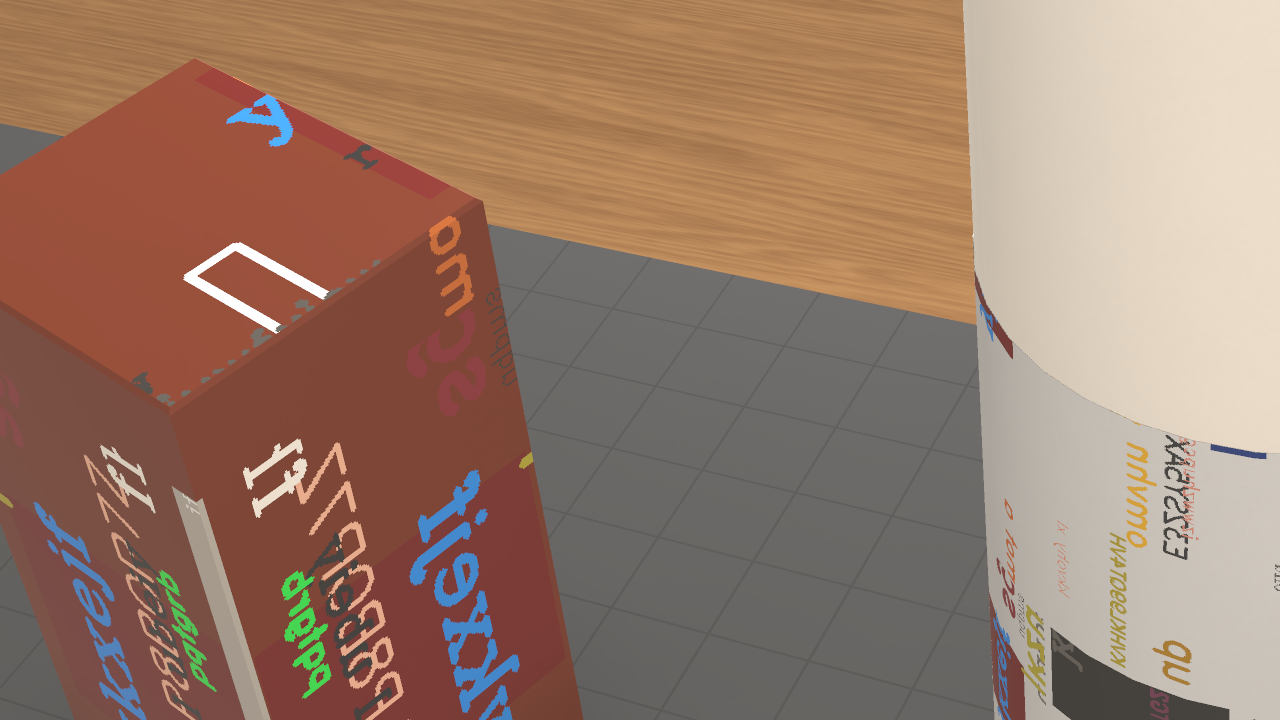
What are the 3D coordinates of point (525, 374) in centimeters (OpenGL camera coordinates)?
(-2.6, -0.3, -58.7)

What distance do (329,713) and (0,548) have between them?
0.509ft

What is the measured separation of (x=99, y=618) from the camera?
455 mm

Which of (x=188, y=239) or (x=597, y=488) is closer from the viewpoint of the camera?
(x=188, y=239)

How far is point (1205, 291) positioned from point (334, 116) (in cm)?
158.8

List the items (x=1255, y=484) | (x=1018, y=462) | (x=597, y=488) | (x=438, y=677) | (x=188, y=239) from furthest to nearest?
1. (x=597, y=488)
2. (x=438, y=677)
3. (x=188, y=239)
4. (x=1018, y=462)
5. (x=1255, y=484)

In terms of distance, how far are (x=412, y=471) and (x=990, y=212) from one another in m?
0.13

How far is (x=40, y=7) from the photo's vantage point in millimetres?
2024

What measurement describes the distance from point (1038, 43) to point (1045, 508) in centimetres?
7.4

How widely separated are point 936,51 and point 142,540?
1461 millimetres

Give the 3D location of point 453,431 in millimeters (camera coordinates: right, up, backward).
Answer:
(-31, -12, -430)

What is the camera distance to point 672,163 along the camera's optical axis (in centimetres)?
176.1

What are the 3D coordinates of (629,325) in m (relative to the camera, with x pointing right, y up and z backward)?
(-0.002, 0.008, -0.596)

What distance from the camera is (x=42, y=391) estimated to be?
1.357 feet

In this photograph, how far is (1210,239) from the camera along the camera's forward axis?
0.30m

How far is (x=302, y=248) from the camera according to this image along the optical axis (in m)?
0.41

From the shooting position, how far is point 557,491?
555 millimetres

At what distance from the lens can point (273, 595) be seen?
413 mm

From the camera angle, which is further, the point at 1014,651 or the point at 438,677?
the point at 438,677

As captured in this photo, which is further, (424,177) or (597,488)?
(597,488)

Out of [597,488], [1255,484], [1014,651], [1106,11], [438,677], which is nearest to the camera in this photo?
[1106,11]

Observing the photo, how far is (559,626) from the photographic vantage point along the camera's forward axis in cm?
47.4

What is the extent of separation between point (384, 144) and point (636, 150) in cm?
18.3
